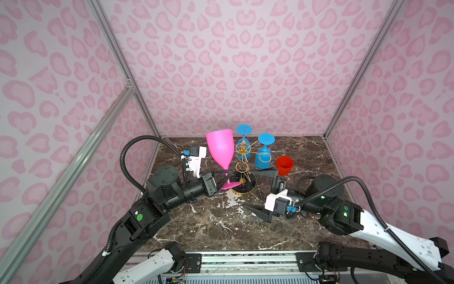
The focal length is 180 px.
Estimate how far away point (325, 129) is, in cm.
124.1
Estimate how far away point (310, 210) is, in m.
0.460
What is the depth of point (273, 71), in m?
0.938
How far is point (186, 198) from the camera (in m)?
0.461
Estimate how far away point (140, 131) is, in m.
1.068
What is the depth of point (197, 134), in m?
1.260
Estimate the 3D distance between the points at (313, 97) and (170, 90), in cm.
83.1
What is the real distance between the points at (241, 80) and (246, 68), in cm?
6.7
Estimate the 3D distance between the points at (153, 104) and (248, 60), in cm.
61.3
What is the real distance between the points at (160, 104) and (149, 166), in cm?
40.1
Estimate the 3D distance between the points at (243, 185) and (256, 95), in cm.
52.4
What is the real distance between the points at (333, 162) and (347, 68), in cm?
53.1
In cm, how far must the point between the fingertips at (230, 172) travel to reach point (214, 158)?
6.6
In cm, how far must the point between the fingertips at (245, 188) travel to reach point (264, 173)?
7.2
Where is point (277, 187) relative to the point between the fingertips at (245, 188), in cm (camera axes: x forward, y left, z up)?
0.1, -8.8, 0.2
